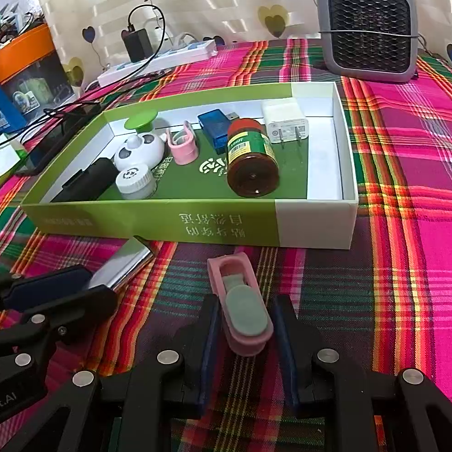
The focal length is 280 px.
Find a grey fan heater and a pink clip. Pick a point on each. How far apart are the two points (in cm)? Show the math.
Grey fan heater: pixel (369, 25), depth ~ 22.3 cm
Pink clip: pixel (183, 147), depth ~ 20.3 cm
Difference in the image plane ~ 24.4 cm
Depth difference = 22.3 - 20.3 = 2.0 cm
Distance = sqrt(difference in the image plane**2 + depth difference**2) = sqrt(24.4**2 + 2.0**2) = 24.5 cm
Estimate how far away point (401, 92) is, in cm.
25.4
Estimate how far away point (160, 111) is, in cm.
25.1
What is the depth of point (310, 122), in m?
0.22
